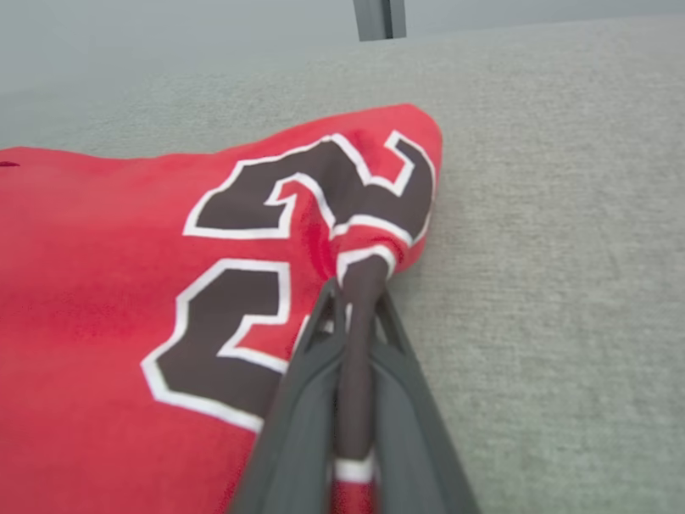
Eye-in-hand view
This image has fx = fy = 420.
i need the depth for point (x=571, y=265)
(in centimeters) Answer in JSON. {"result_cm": 11.7}
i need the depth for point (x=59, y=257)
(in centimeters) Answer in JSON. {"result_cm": 12.4}
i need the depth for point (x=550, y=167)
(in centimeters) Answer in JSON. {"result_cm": 14.6}
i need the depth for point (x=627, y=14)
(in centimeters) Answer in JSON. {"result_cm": 46.4}
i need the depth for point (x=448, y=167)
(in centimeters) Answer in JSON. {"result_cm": 15.5}
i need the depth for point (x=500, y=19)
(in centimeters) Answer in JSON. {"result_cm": 49.7}
